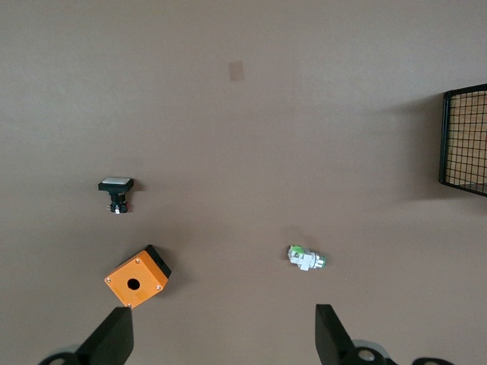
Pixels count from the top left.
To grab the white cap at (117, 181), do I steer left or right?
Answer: left
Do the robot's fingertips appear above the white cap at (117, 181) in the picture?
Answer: no
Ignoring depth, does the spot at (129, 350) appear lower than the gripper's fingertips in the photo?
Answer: yes
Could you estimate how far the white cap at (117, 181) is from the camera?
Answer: 535 mm
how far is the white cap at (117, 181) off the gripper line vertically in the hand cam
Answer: 54 mm up
